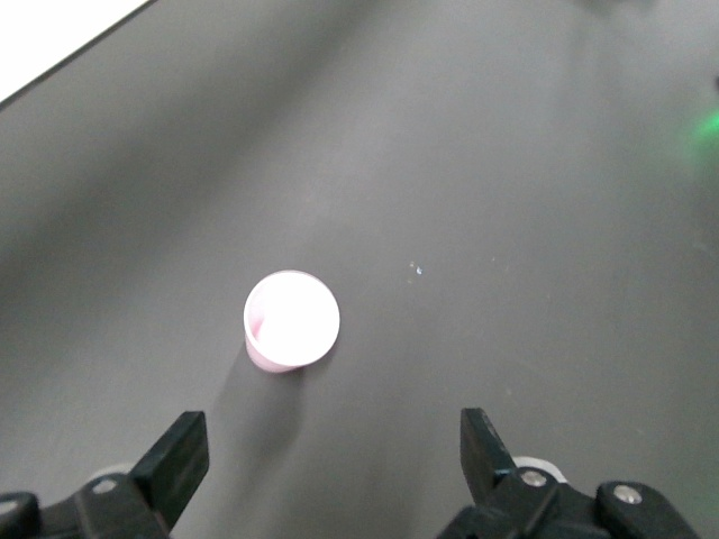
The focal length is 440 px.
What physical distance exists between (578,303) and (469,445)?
499 millimetres

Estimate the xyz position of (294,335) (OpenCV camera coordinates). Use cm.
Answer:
(-6.5, 5.8, 41.8)

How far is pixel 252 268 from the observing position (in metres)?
0.44

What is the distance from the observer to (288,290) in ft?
1.23

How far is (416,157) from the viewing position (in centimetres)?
57.4

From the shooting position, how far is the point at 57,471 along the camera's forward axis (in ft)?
1.05

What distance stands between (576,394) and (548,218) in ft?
0.81

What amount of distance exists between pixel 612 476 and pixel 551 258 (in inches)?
10.61

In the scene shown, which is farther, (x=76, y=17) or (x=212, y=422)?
(x=76, y=17)

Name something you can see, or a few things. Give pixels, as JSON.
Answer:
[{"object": "pink cup", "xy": [291, 320]}]

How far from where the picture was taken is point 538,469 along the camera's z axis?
10.9cm

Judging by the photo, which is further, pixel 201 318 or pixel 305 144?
pixel 305 144

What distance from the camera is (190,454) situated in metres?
0.14

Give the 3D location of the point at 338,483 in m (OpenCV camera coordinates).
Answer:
(-0.021, 0.185, 0.384)

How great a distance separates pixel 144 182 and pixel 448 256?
34.3cm

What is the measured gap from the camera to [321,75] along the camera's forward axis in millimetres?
575

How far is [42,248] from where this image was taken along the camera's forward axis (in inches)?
14.78

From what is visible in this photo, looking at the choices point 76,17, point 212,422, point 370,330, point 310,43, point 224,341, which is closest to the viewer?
point 212,422
